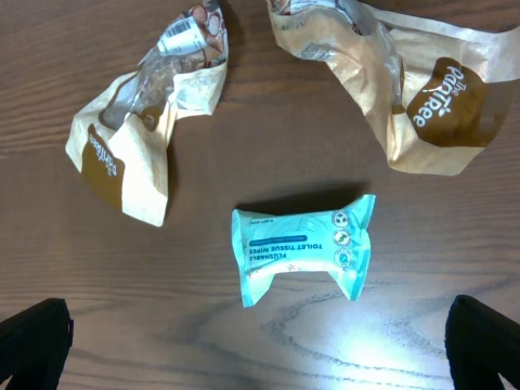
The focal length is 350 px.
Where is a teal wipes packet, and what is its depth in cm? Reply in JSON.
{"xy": [314, 242], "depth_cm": 27.7}
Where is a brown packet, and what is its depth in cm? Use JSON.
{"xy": [427, 72], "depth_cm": 26.1}
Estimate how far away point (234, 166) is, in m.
0.341
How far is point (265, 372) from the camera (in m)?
0.338
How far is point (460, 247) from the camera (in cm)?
28.9
